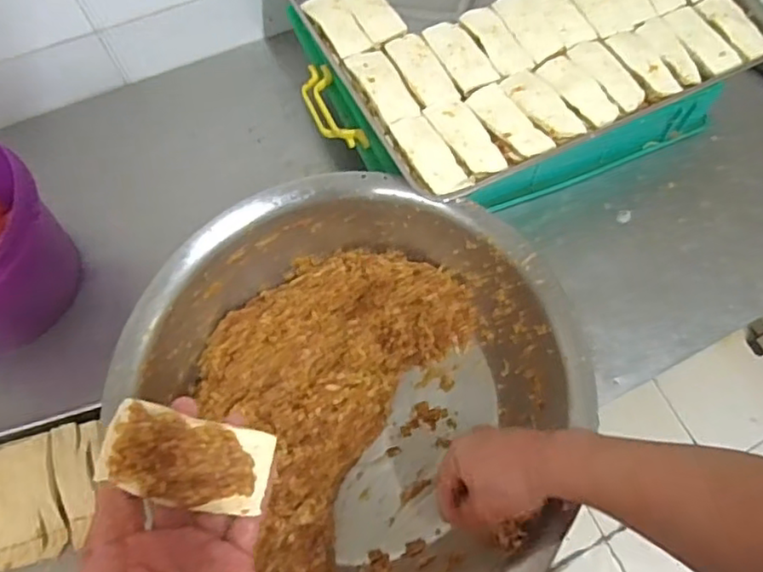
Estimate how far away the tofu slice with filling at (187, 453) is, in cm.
42.0
